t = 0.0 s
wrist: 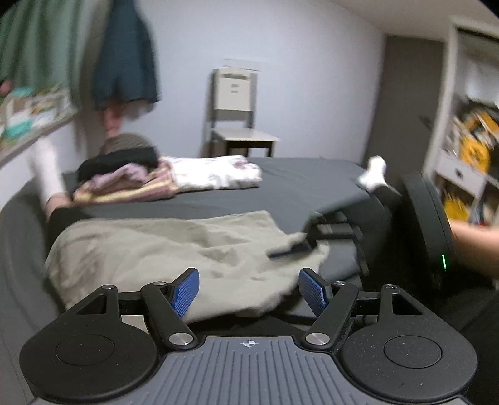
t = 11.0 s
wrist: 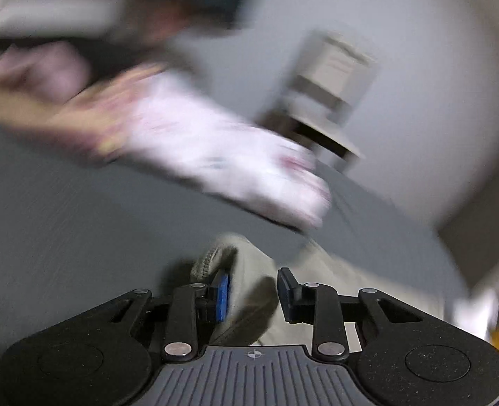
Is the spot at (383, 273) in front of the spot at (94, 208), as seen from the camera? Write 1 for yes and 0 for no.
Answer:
0
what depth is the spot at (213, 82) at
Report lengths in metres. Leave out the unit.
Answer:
1.47
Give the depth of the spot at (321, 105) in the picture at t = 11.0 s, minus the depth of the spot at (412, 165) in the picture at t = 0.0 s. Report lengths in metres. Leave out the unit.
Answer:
-0.65
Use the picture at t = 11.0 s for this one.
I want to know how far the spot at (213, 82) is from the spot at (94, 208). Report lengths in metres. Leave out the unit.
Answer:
1.49
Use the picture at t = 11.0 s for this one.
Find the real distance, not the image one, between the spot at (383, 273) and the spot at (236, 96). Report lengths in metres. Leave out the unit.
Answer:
1.45
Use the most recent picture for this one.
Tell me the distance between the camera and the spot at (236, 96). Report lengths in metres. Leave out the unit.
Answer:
1.54
